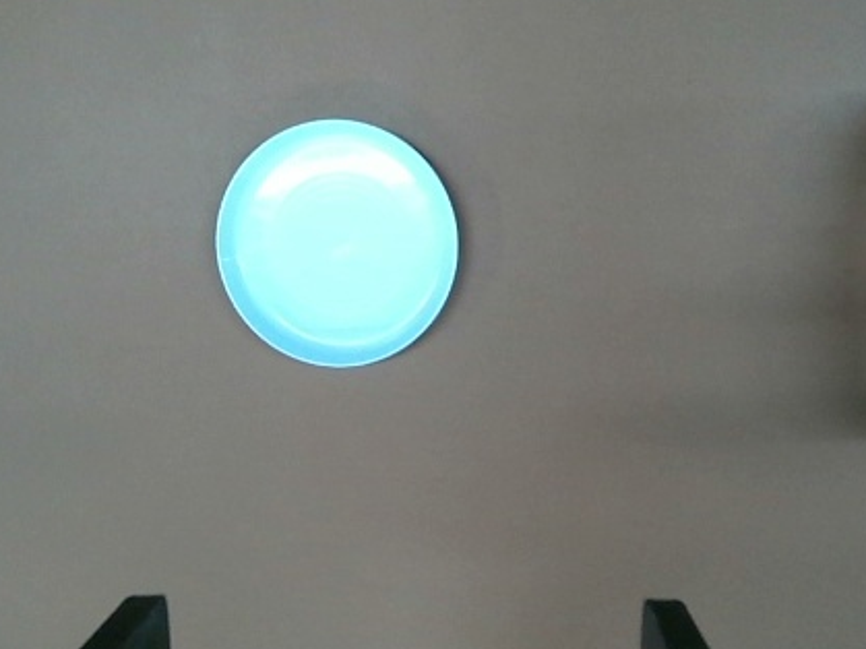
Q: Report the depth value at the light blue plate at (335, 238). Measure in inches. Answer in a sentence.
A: The light blue plate at (335, 238) lies at roughly 24.2 inches from the camera.
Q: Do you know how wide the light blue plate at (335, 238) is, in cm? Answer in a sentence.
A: The real-world width of the light blue plate at (335, 238) is close to 18.4 centimetres.
